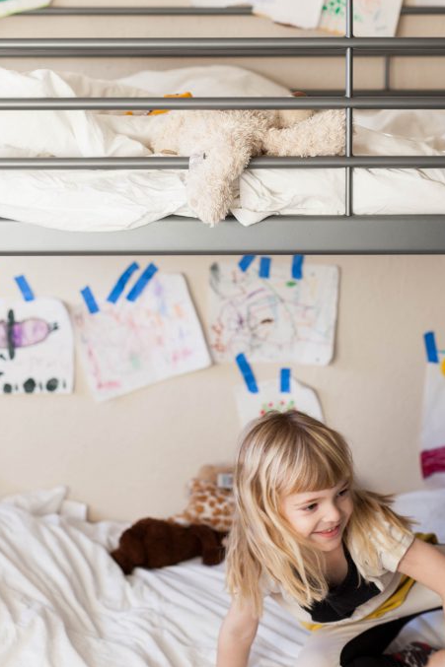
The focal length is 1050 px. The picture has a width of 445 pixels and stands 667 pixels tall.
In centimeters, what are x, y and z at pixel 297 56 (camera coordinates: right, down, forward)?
(17, -63, 236)

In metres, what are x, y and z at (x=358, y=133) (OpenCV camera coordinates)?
(0.22, -0.33, 1.70)

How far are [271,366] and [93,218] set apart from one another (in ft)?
3.32

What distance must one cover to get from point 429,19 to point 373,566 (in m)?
1.29

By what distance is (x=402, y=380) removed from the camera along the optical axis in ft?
8.25

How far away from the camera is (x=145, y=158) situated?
156 centimetres

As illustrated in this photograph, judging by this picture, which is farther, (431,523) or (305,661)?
(431,523)

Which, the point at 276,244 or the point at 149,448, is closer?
the point at 276,244

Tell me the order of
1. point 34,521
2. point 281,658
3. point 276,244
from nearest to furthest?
1. point 276,244
2. point 281,658
3. point 34,521

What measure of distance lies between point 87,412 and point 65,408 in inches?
2.1

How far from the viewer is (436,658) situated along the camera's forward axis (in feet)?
5.71

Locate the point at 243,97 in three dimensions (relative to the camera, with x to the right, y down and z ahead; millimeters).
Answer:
(31, -351, 1537)

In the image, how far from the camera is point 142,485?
258 cm

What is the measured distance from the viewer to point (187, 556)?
2311mm

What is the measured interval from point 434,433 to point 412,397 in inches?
4.1

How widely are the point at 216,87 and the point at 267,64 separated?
0.90ft

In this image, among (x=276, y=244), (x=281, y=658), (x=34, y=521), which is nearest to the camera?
(x=276, y=244)

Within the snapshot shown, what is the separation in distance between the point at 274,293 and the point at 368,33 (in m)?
0.63

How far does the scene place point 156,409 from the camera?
8.33 ft

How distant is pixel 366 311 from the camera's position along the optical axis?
2477 millimetres

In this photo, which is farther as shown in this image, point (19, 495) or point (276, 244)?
point (19, 495)

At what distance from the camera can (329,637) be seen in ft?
5.74

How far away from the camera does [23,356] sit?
2505mm
